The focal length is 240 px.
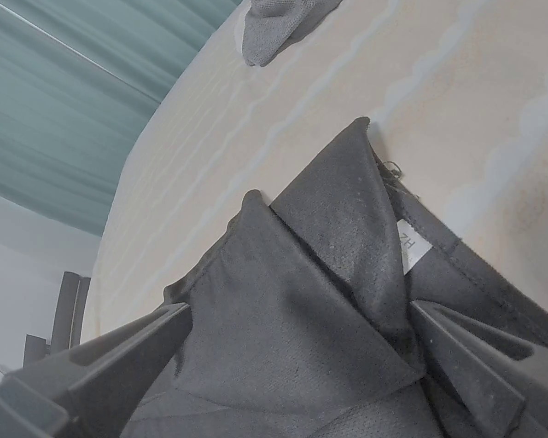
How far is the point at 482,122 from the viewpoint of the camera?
85 mm

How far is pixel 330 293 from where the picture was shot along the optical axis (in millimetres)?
107

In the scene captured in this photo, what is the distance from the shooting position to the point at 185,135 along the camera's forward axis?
424 mm

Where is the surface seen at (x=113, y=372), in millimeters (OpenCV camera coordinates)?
(-45, 44, 55)

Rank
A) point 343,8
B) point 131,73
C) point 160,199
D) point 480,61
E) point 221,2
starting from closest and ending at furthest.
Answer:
point 480,61 < point 343,8 < point 160,199 < point 221,2 < point 131,73

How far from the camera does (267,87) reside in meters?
0.250

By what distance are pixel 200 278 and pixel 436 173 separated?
0.188m

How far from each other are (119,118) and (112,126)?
0.091m

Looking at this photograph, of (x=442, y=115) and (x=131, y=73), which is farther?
(x=131, y=73)

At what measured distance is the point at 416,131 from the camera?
0.111 meters

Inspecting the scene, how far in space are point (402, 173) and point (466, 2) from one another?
149mm

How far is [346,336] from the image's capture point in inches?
3.63

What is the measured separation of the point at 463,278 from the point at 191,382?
0.188 m

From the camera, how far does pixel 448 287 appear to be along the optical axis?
78mm

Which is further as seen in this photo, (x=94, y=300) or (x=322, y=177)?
(x=94, y=300)

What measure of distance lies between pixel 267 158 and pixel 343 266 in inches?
4.84

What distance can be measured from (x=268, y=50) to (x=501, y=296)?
32.6 centimetres

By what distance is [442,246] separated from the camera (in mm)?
86

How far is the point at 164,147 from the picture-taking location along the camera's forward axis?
521 mm

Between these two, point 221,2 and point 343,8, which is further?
point 221,2

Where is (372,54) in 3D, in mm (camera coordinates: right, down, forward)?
(75, -127, 149)

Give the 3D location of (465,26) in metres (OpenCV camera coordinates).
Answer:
(0.124, -0.123, 0.094)

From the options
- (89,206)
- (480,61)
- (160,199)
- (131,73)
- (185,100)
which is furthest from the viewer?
(89,206)
